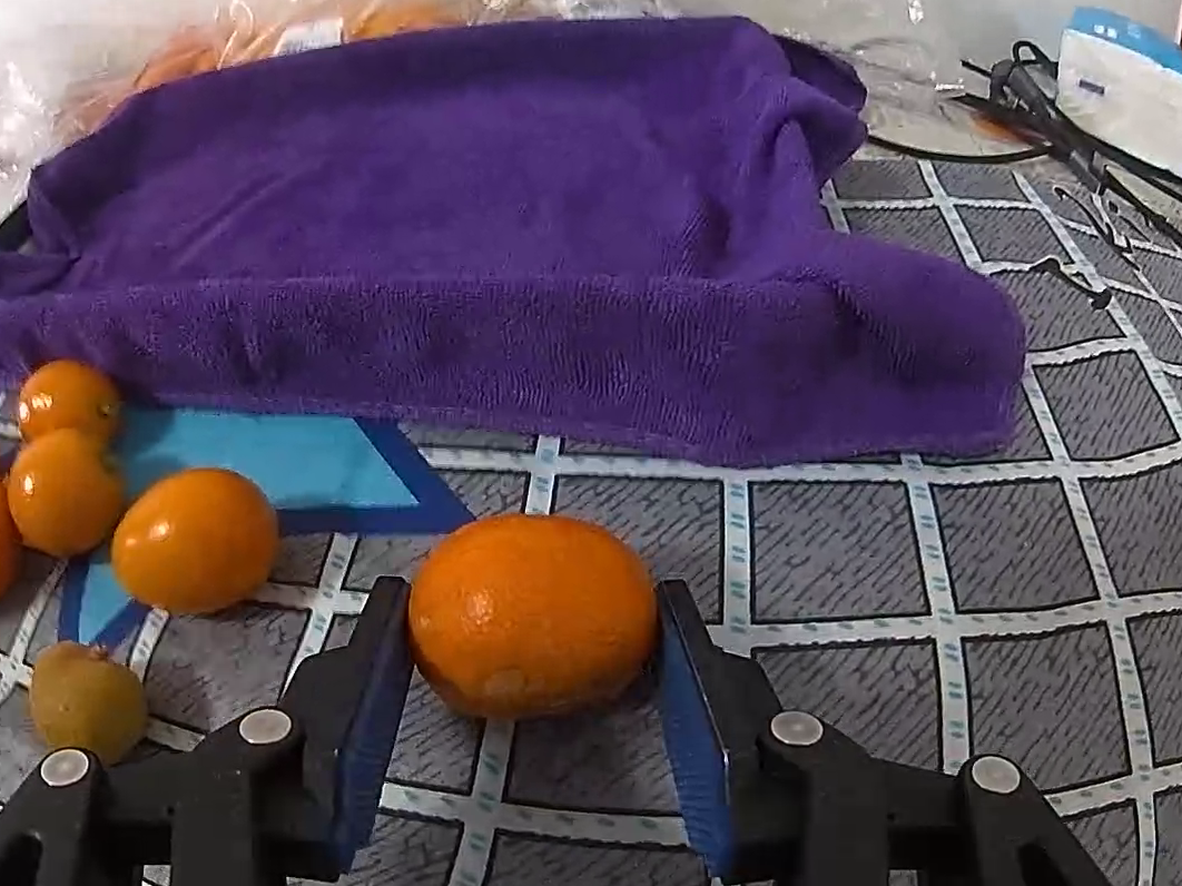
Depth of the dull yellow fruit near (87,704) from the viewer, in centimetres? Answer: 10.6 cm
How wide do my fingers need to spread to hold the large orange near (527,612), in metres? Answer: 0.038 m
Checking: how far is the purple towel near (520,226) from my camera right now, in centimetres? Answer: 21.2 cm
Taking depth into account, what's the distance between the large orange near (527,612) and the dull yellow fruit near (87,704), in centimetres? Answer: 9.1 cm
